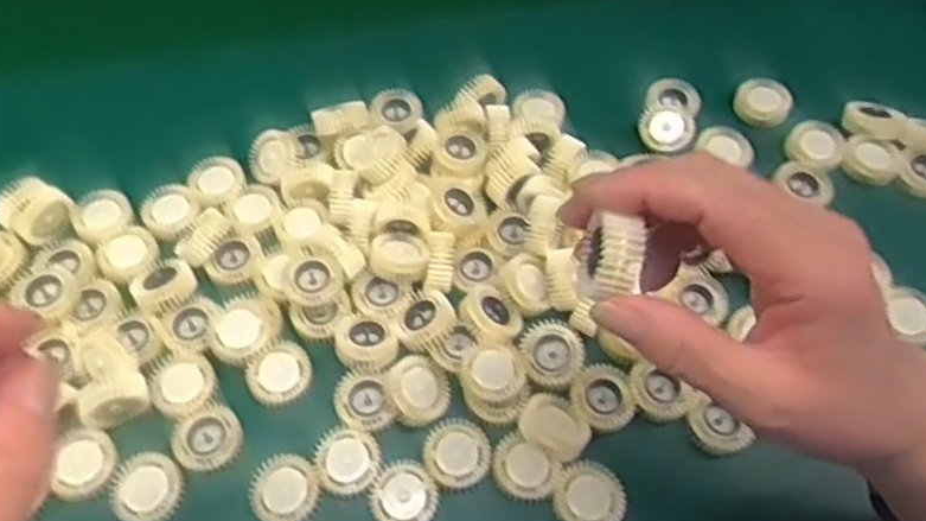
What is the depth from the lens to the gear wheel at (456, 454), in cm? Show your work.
Edges: (456, 418), (456, 490)
Actual span across the line of sight ≈ 3.4 cm
Span in pixels = 490 - 418 = 72 px
Focal length ≈ 810 px
Distance from the camera = focal length * actual span / span in pixels = 810 * 3.4 / 72 = 38.2 cm
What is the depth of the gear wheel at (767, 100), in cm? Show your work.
Edges: (732, 103), (794, 103)
Actual span across the line of sight ≈ 3.9 cm
Span in pixels = 794 - 732 = 62 px
Distance from the camera = focal length * actual span / span in pixels = 810 * 3.9 / 62 = 51.0 cm
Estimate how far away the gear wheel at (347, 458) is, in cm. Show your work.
Edges: (346, 427), (346, 497)
Actual span across the line of sight ≈ 3.2 cm
Span in pixels = 497 - 427 = 70 px
Distance from the camera = focal length * actual span / span in pixels = 810 * 3.2 / 70 = 37.0 cm
